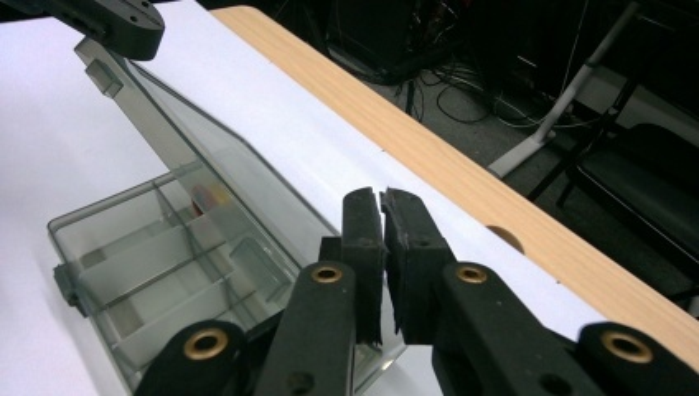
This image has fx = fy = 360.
* **camera depth of pixel [576, 86]:** 133.8 cm
* **depth of pixel [365, 141]:** 38.5 cm
* **nearest to cam (pixel [18, 113]|pixel [617, 167]):** pixel [18, 113]
* **which nearer pixel [652, 240] or pixel [211, 37]:** pixel [211, 37]
* **distance from camera to pixel [305, 183]:** 33.1 cm
